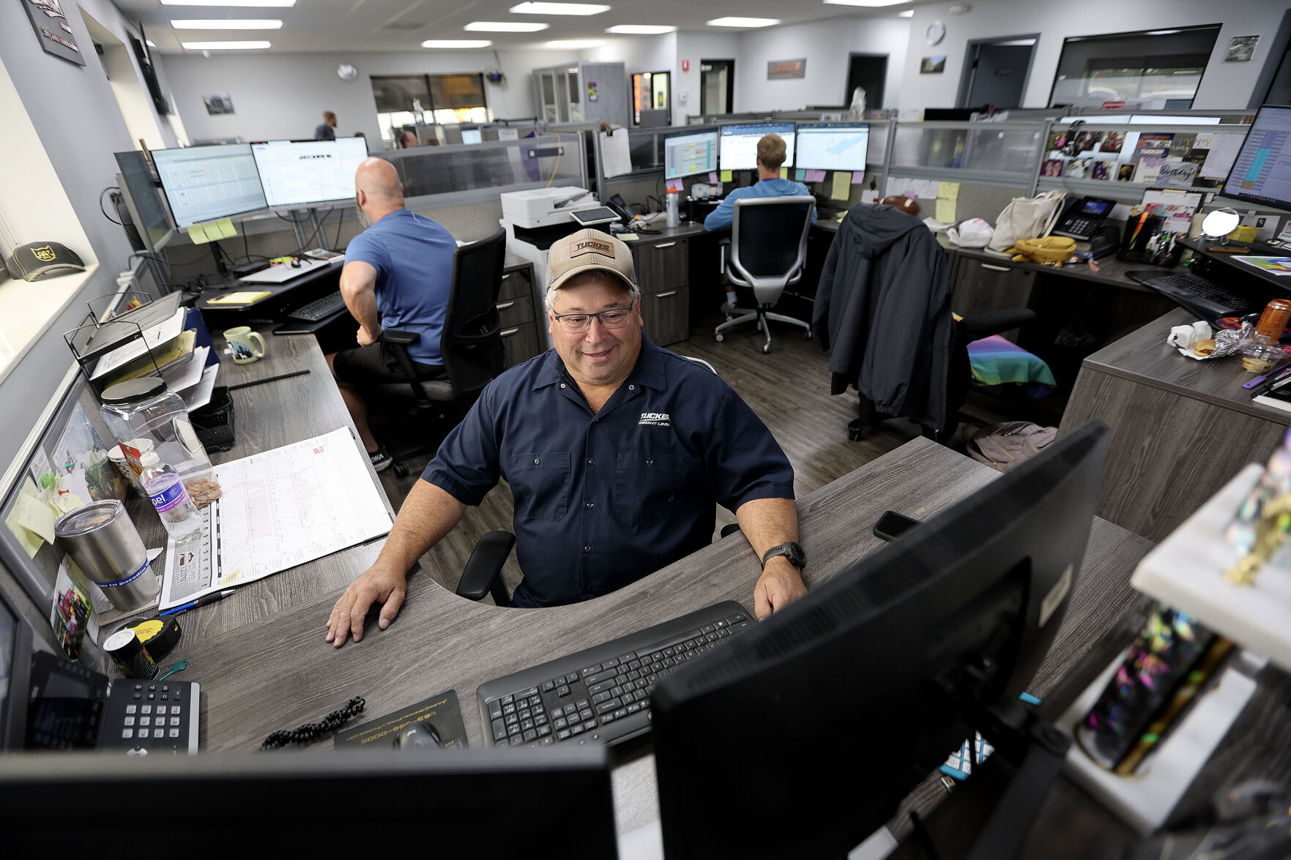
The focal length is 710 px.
What depth would a depth sensor at the camera report for the white paper at 277,515?
=> 4 ft
Could you figure out which of the white printer and the black computer keyboard at 600,683 is farther away?
=> the white printer
Compute the depth of the computer monitor at 309,170 in camera coordinates.
=> 9 ft
